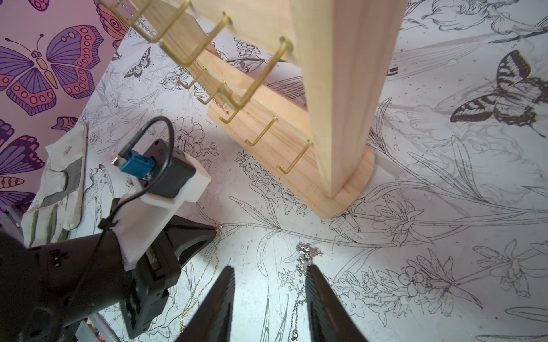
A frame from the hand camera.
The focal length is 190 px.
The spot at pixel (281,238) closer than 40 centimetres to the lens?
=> yes
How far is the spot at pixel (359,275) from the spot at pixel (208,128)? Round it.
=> around 28 centimetres
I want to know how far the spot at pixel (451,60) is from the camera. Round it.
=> around 21 centimetres
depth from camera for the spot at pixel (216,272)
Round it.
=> around 24 centimetres
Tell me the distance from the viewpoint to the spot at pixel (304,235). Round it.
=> around 22 centimetres
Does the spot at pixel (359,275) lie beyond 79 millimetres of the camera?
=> yes
